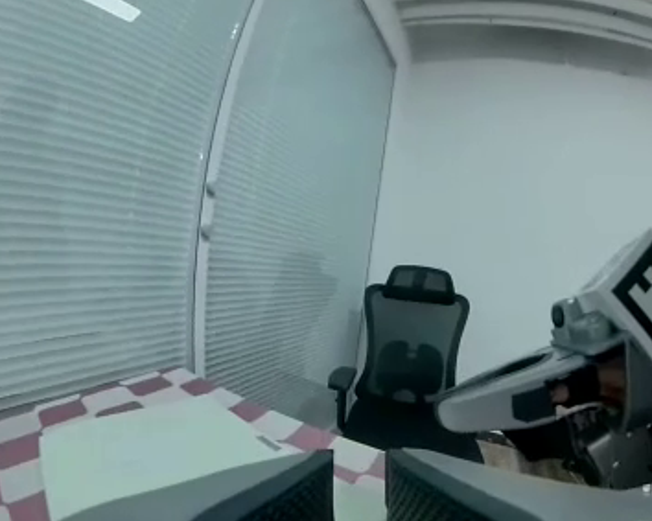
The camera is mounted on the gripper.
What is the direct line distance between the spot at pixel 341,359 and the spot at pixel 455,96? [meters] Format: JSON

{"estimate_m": 1.88}

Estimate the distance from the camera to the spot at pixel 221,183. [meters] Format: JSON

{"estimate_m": 0.75}

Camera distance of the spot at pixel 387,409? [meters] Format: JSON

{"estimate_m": 1.10}

